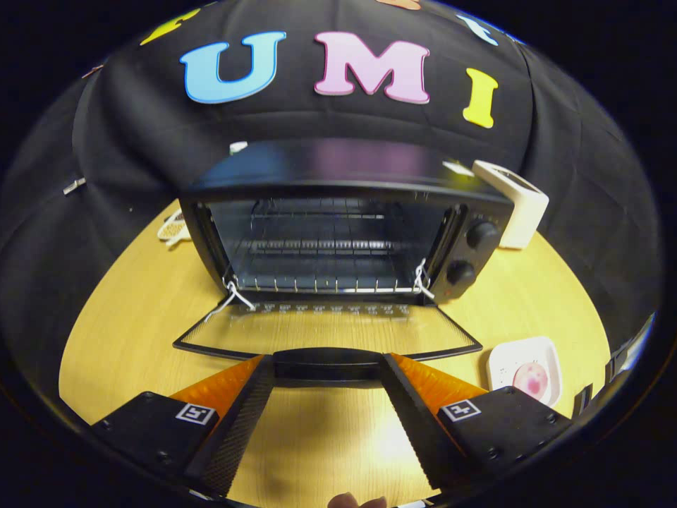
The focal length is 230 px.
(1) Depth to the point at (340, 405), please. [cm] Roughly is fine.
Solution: 20
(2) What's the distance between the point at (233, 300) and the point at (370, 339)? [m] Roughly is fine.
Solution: 0.19
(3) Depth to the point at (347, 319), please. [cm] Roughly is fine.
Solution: 29
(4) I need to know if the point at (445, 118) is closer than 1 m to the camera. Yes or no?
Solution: Yes.
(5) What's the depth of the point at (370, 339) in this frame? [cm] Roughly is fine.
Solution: 27
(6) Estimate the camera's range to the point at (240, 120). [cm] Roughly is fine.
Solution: 54
